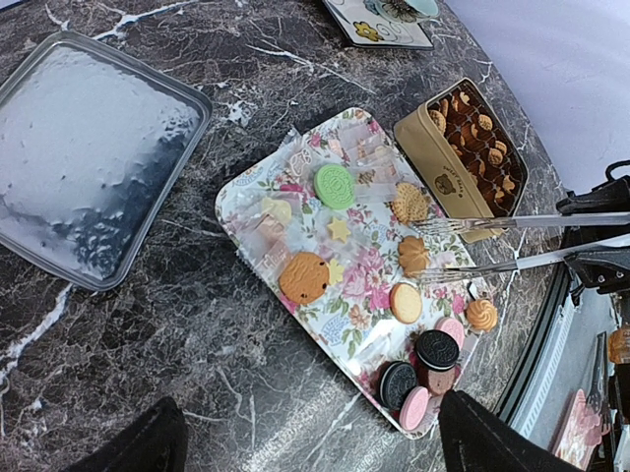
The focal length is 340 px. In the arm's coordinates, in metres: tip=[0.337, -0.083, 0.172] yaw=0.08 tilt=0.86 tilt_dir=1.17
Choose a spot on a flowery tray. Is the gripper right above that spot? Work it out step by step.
Flowery tray: at (350, 322)
Where the gripper would land: (210, 372)
Gap right in the image: about 0.121 m
Gap up in the image: about 0.040 m
Image right, in the arm's axes = (cos(yaw), sin(yaw)) = (cos(0.08), sin(0.08)) = (0.997, 0.080)
Image up, in the arm's axes = (-sin(yaw), cos(yaw)) = (-0.080, 0.997)
Move = gap right * image right + gap up * image up = 0.121 * (0.997, 0.080) + 0.040 * (-0.080, 0.997) = (0.117, 0.050) m
New position = tip + move = (0.337, -0.083) + (0.117, 0.050) = (0.454, -0.033) m
Distance to move = sqrt(0.117^2 + 0.050^2) = 0.127 m
Lined up (within 0.02 m)? 0.127 >= 0.02, so no
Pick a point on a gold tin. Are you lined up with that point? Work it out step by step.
Gold tin: at (449, 172)
Where the gripper would land: (210, 372)
Gap right in the image: about 0.243 m
Gap up in the image: about 0.202 m
Image right, in the arm's axes = (cos(yaw), sin(yaw)) = (cos(0.08), sin(0.08)) = (0.997, 0.080)
Image up, in the arm's axes = (-sin(yaw), cos(yaw)) = (-0.080, 0.997)
Move = gap right * image right + gap up * image up = 0.243 * (0.997, 0.080) + 0.202 * (-0.080, 0.997) = (0.226, 0.221) m
New position = tip + move = (0.337, -0.083) + (0.226, 0.221) = (0.563, 0.138) m
Distance to move = sqrt(0.226^2 + 0.221^2) = 0.316 m
Lined up (within 0.02 m)? 0.316 >= 0.02, so no
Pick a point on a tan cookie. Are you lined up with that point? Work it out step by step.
Tan cookie: at (305, 277)
Where the gripper would land: (210, 372)
Gap right in the image: about 0.072 m
Gap up in the image: about 0.075 m
Image right, in the arm's axes = (cos(yaw), sin(yaw)) = (cos(0.08), sin(0.08)) = (0.997, 0.080)
Image up, in the arm's axes = (-sin(yaw), cos(yaw)) = (-0.080, 0.997)
Move = gap right * image right + gap up * image up = 0.072 * (0.997, 0.080) + 0.075 * (-0.080, 0.997) = (0.066, 0.081) m
New position = tip + move = (0.337, -0.083) + (0.066, 0.081) = (0.403, -0.002) m
Distance to move = sqrt(0.066^2 + 0.081^2) = 0.104 m
Lined up (within 0.02 m)? 0.104 >= 0.02, so no
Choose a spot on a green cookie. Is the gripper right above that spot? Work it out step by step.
Green cookie: at (333, 179)
Where the gripper would land: (210, 372)
Gap right in the image: about 0.100 m
Gap up in the image: about 0.168 m
Image right, in the arm's axes = (cos(yaw), sin(yaw)) = (cos(0.08), sin(0.08)) = (0.997, 0.080)
Image up, in the arm's axes = (-sin(yaw), cos(yaw)) = (-0.080, 0.997)
Move = gap right * image right + gap up * image up = 0.100 * (0.997, 0.080) + 0.168 * (-0.080, 0.997) = (0.086, 0.175) m
New position = tip + move = (0.337, -0.083) + (0.086, 0.175) = (0.423, 0.092) m
Distance to move = sqrt(0.086^2 + 0.175^2) = 0.195 m
Lined up (within 0.02 m)? 0.195 >= 0.02, so no
